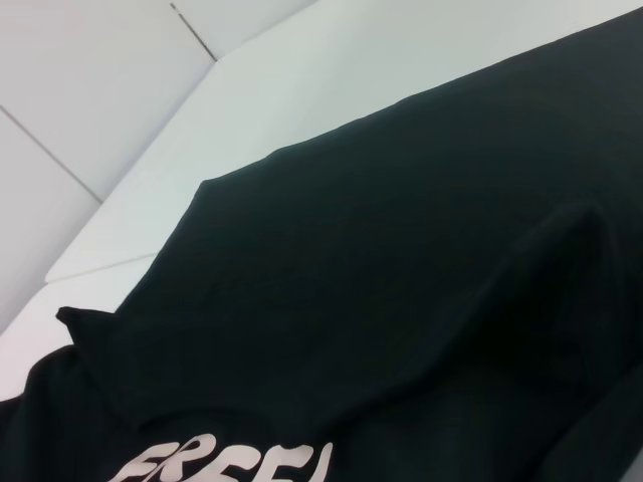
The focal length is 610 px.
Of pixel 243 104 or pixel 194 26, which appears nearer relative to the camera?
pixel 243 104

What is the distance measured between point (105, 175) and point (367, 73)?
52.6cm

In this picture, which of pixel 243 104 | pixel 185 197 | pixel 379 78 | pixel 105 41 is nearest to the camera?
pixel 379 78

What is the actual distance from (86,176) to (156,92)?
0.688ft

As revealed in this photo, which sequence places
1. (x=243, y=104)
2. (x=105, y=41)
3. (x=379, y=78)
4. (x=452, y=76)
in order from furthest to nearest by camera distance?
1. (x=105, y=41)
2. (x=243, y=104)
3. (x=379, y=78)
4. (x=452, y=76)

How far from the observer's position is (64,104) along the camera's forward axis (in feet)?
3.15

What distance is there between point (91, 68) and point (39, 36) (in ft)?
0.29

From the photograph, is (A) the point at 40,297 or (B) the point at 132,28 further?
(B) the point at 132,28

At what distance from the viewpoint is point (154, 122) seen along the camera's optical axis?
108.2 cm

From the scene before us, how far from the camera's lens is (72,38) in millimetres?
976

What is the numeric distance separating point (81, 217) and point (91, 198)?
0.119 ft

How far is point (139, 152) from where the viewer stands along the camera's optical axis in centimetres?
105.3

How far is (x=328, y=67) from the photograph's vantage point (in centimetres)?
78.0

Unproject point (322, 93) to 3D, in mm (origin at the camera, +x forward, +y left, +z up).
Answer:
(724, 6, 177)

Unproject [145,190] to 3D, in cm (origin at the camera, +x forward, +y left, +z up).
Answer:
(88.4, 26.3, 7.7)

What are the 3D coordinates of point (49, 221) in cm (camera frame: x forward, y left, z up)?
(93.2, 42.1, 3.3)

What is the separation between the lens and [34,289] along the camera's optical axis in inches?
35.81

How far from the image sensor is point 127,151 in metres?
1.04

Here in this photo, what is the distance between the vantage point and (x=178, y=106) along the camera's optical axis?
1124 millimetres

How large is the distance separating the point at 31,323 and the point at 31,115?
0.34 meters

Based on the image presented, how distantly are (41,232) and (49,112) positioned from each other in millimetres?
185

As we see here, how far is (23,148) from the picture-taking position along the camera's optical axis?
0.91m

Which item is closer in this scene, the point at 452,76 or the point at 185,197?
the point at 452,76
